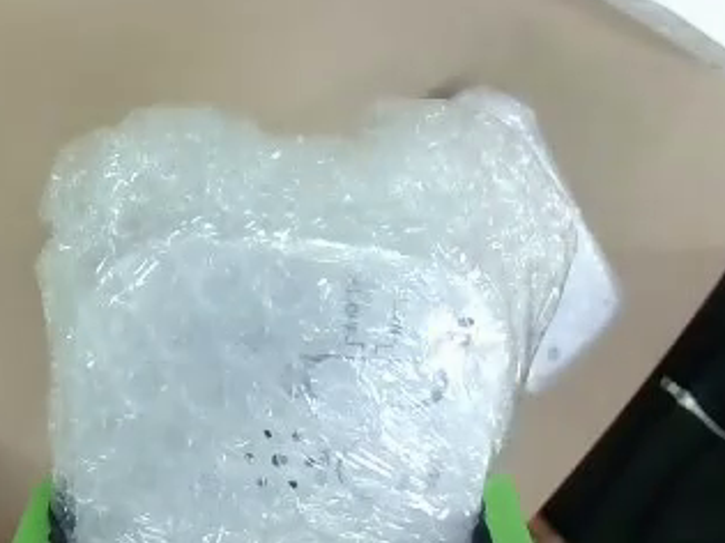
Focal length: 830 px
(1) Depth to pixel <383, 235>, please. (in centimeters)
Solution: It's 12.9 centimeters away.
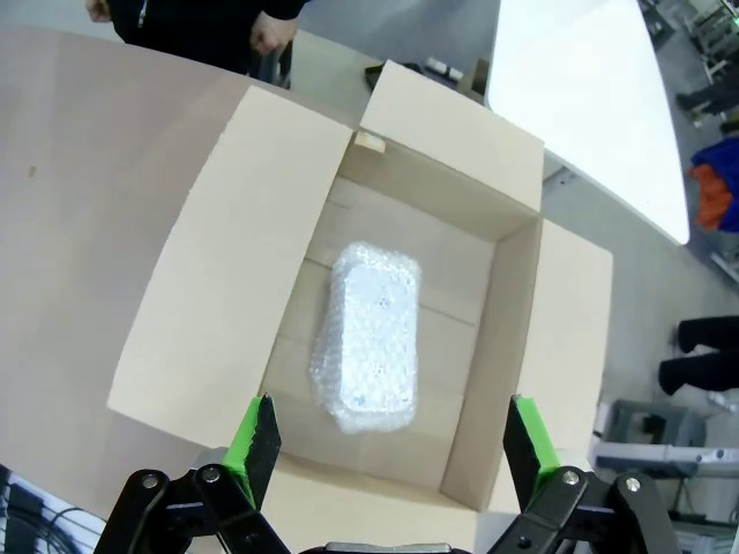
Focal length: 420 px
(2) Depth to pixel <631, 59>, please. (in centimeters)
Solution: It's 89.9 centimeters away.
